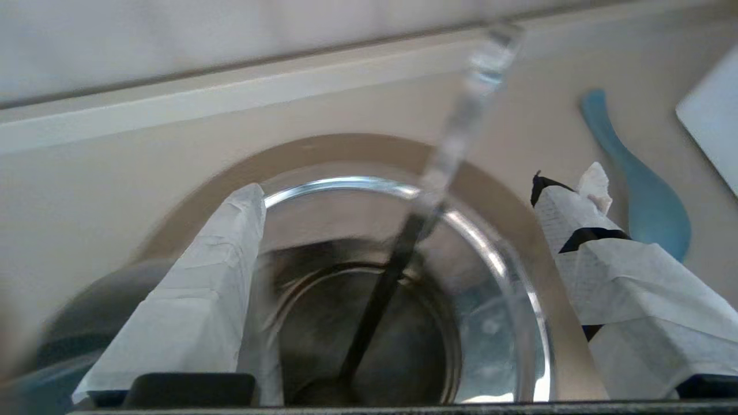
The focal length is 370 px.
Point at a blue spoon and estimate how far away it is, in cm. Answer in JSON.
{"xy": [640, 184], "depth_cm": 27.1}
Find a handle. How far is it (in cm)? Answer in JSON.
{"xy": [455, 127], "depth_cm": 28.8}
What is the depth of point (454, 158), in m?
0.278
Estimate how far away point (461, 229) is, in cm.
25.8
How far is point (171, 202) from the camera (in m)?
0.266
